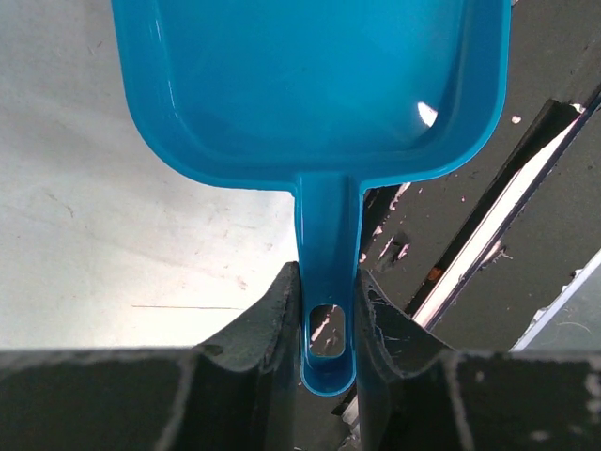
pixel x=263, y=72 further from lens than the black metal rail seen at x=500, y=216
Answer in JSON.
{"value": false}
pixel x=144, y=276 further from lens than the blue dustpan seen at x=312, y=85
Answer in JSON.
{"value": true}
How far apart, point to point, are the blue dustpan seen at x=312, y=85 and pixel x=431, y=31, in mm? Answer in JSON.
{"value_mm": 44}
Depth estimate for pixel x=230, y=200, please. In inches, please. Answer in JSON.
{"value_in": 8}
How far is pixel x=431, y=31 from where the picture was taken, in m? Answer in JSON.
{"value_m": 0.13}
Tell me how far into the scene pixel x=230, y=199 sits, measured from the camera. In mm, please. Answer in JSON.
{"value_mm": 198}
